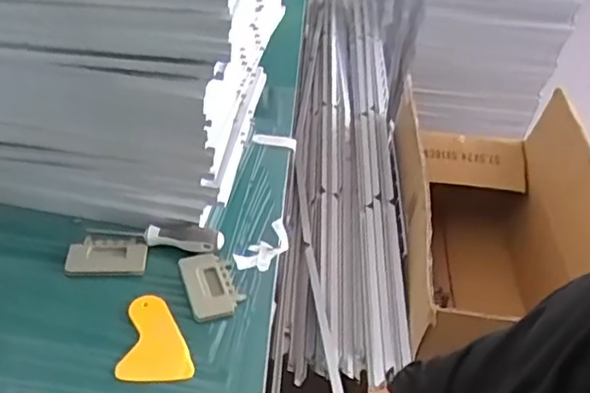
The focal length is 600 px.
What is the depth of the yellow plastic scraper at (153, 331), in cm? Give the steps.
Edges: (154, 294), (154, 382)
Real size ≈ 8.7 cm
Size in the image = 382 - 294 = 88 px
Depth = focal length * real size / size in the image = 600 * 8.7 / 88 = 59.3 cm
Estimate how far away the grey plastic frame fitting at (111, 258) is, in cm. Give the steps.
Edges: (66, 255), (147, 255)
Real size ≈ 9.0 cm
Size in the image = 147 - 66 = 81 px
Depth = focal length * real size / size in the image = 600 * 9.0 / 81 = 66.7 cm
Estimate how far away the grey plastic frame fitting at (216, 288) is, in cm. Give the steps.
Edges: (203, 254), (223, 317)
Real size ≈ 7.0 cm
Size in the image = sqrt((223 - 203)^2 + (317 - 254)^2) = 66 px
Depth = focal length * real size / size in the image = 600 * 7.0 / 66 = 63.6 cm
